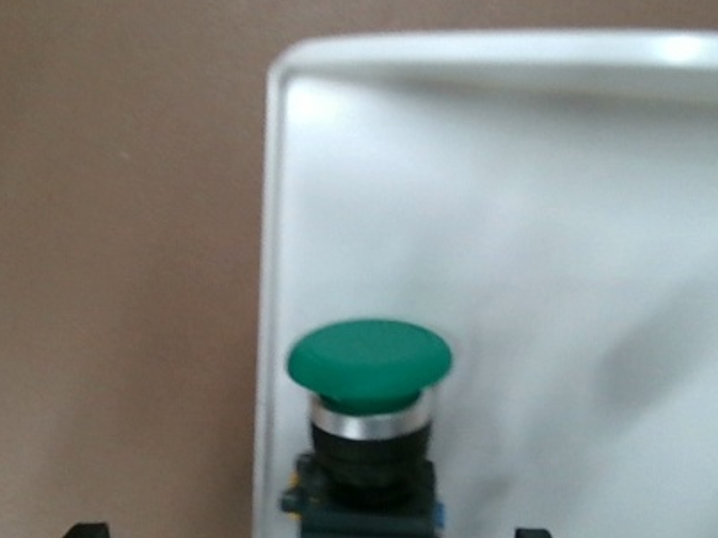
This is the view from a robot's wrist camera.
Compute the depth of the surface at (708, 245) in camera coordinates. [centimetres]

20.4 centimetres

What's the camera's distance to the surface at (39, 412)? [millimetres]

274 millimetres

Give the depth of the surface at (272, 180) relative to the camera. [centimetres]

21.8 centimetres

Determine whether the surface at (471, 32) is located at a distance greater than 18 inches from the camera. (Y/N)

N

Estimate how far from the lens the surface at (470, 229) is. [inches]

8.3 inches

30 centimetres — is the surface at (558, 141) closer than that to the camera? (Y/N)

Y

